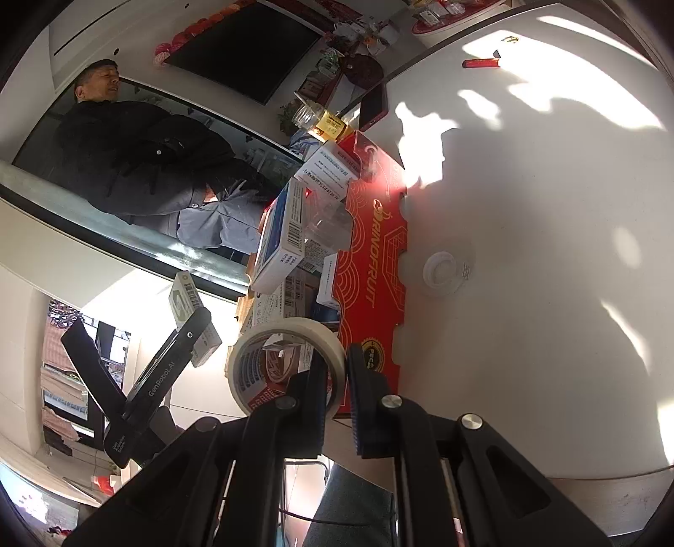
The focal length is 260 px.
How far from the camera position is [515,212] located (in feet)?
0.56

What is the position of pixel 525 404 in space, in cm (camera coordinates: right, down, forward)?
(12.3, 7.8, 12.0)

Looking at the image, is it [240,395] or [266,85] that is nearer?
[240,395]

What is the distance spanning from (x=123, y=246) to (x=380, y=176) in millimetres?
987

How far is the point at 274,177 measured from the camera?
1625 mm

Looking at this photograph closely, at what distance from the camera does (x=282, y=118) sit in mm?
1791

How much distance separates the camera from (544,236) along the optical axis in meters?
0.14

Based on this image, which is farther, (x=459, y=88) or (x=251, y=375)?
(x=459, y=88)

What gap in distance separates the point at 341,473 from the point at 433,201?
401 millimetres

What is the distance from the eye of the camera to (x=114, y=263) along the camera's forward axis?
28.57 inches

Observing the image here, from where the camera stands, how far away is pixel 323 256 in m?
0.26

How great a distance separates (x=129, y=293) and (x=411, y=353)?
3.398 feet

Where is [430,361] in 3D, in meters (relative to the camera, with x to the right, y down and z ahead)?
(0.077, 0.063, 0.195)

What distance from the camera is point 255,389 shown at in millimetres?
127

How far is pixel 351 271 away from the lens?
20.2cm

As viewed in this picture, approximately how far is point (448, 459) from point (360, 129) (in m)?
0.52

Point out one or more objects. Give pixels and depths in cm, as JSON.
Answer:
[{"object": "white table", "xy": [547, 189], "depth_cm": 14.6}, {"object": "white round cap", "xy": [440, 269], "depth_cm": 21.4}]

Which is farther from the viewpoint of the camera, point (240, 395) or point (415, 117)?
point (415, 117)
